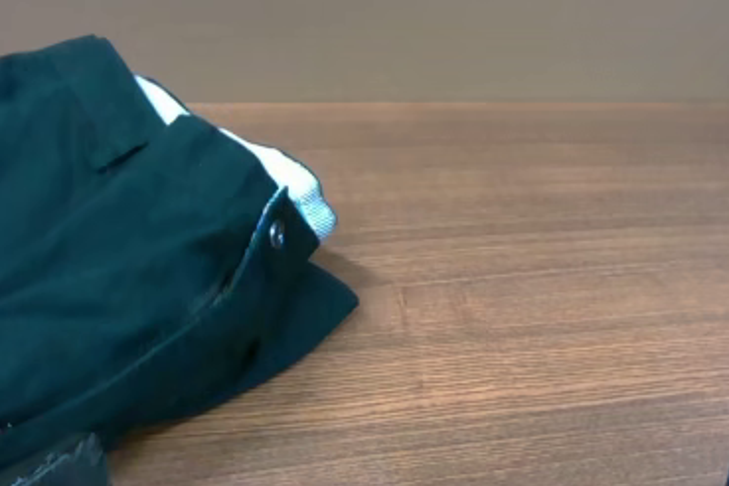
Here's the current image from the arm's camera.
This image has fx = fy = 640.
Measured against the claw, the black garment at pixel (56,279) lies left.
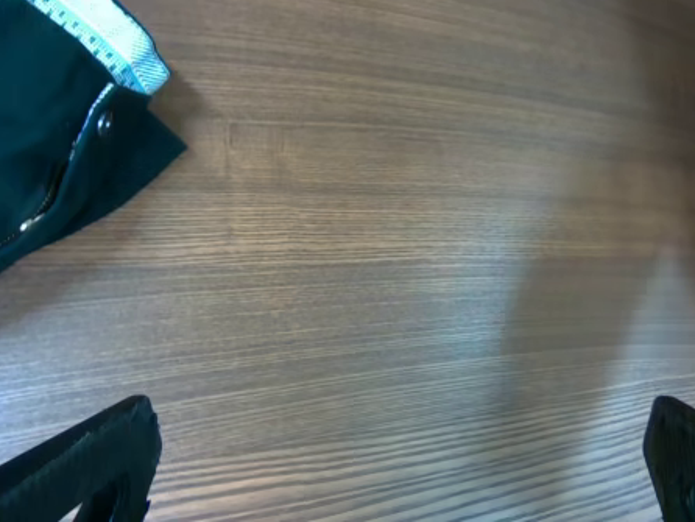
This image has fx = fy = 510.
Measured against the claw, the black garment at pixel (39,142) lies left.
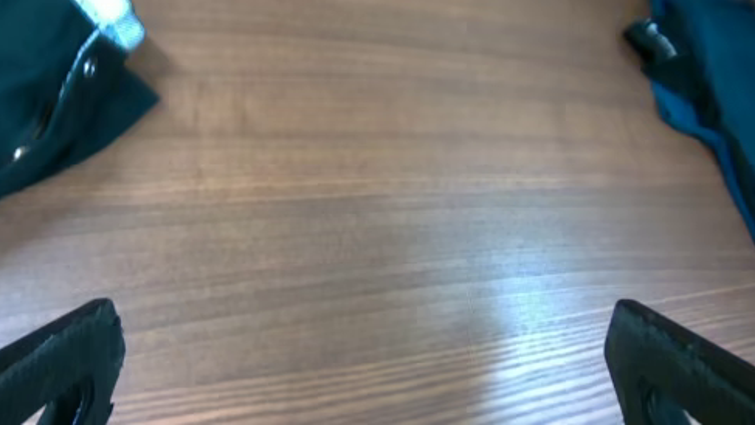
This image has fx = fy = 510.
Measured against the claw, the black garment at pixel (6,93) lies left.
